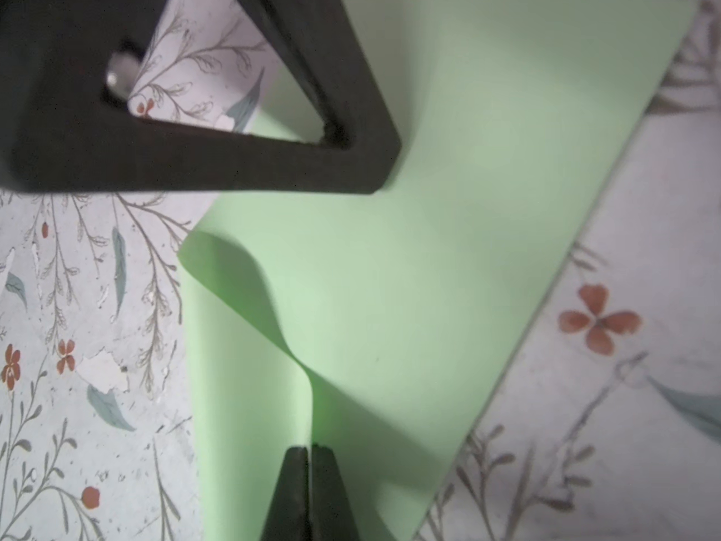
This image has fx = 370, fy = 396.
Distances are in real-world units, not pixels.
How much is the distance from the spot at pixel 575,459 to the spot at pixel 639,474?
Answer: 1 centimetre.
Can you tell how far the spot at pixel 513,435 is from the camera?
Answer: 9 centimetres.
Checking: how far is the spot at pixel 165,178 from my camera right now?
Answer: 6 centimetres.
